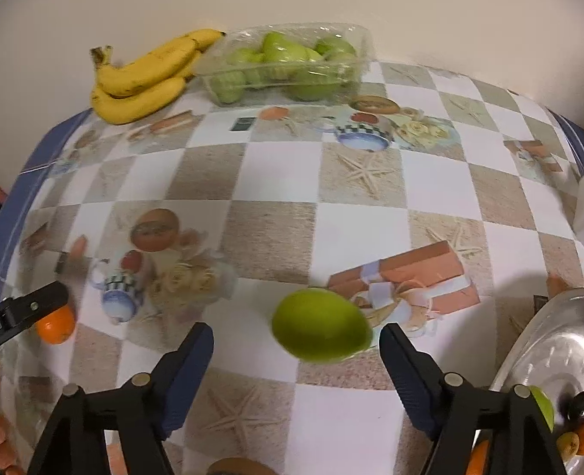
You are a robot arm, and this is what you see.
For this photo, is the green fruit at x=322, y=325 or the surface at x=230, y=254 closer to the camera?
the green fruit at x=322, y=325
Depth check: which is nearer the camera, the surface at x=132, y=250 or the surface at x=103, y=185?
the surface at x=132, y=250
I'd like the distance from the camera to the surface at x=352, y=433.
approx. 11.7 centimetres
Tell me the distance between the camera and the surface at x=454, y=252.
approx. 15.7 centimetres
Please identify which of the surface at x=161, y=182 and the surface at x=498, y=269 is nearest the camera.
the surface at x=498, y=269
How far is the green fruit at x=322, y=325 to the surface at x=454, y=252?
approx. 11.1 centimetres
